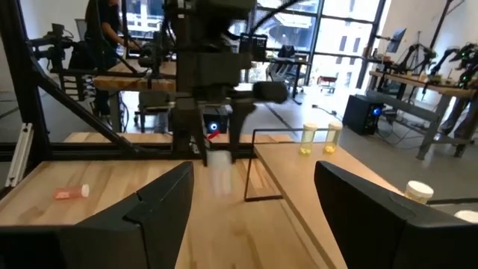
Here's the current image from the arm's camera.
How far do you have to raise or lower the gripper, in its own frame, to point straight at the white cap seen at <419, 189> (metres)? 0.109 m down.
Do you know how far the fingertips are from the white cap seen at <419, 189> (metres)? 0.277 m.
